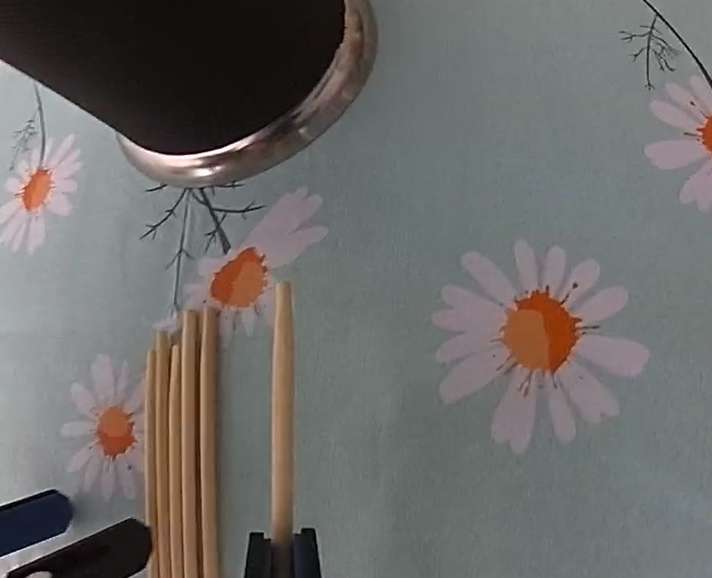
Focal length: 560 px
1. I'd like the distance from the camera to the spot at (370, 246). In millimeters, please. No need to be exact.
179 millimetres
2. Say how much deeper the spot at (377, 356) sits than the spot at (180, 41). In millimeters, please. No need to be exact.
26 millimetres
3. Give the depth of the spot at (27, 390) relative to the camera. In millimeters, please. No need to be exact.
212 millimetres
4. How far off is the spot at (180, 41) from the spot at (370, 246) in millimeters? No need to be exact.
86 millimetres
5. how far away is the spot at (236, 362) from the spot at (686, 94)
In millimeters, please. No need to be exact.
183 millimetres
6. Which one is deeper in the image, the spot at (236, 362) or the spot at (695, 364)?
The spot at (236, 362)
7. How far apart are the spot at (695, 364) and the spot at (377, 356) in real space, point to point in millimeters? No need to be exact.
97 millimetres
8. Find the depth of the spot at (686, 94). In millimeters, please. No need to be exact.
159 millimetres
